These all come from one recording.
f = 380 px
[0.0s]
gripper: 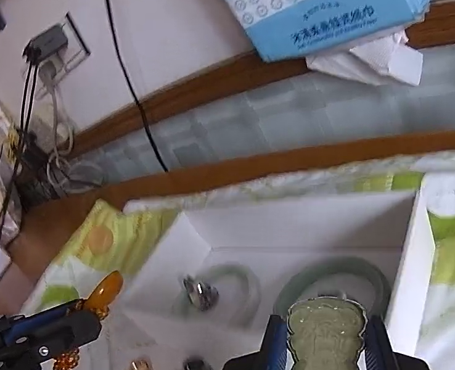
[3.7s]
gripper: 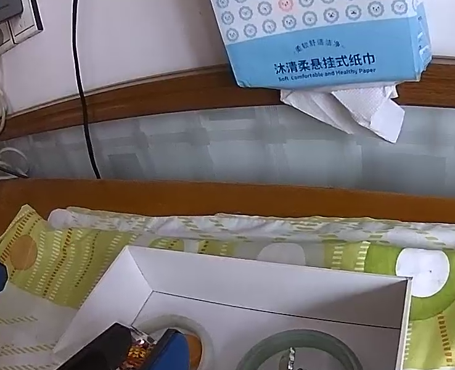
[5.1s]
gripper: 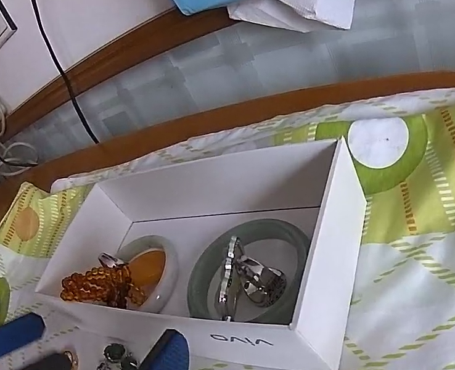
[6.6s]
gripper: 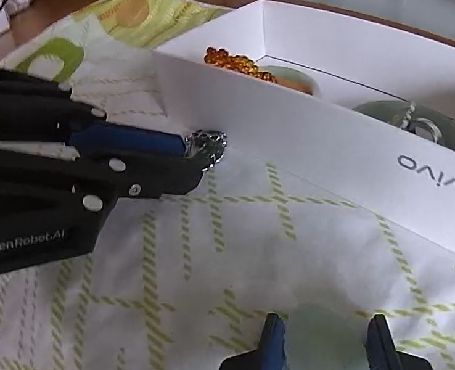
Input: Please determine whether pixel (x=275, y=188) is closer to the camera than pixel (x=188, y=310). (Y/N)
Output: N
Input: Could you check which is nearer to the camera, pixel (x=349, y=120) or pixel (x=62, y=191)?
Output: Looking at pixel (x=349, y=120) and pixel (x=62, y=191), what sits nearer the lens is pixel (x=62, y=191).
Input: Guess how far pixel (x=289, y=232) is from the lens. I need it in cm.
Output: The distance between the lens and pixel (x=289, y=232) is 15.3 cm.
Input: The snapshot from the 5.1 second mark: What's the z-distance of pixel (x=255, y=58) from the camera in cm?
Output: From the lens, pixel (x=255, y=58) is about 39.9 cm away.
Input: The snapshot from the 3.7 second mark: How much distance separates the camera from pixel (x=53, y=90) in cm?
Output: The range from the camera to pixel (x=53, y=90) is 54.3 cm.
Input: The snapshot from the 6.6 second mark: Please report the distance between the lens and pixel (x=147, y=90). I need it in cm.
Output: The z-distance from the camera to pixel (x=147, y=90) is 25.7 cm.
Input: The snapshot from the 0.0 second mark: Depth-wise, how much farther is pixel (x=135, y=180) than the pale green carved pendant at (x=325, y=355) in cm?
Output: Depth-wise, pixel (x=135, y=180) exceeds the pale green carved pendant at (x=325, y=355) by 52.6 cm.
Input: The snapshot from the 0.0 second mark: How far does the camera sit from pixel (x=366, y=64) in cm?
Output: The camera depth at pixel (x=366, y=64) is 31.2 cm.
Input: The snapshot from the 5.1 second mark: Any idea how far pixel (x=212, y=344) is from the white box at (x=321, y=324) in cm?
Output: The white box at (x=321, y=324) lies at a distance from pixel (x=212, y=344) of about 4.9 cm.
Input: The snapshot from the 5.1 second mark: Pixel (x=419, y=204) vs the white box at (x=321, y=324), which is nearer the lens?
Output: Of pixel (x=419, y=204) and the white box at (x=321, y=324), nearest the camera position is the white box at (x=321, y=324).
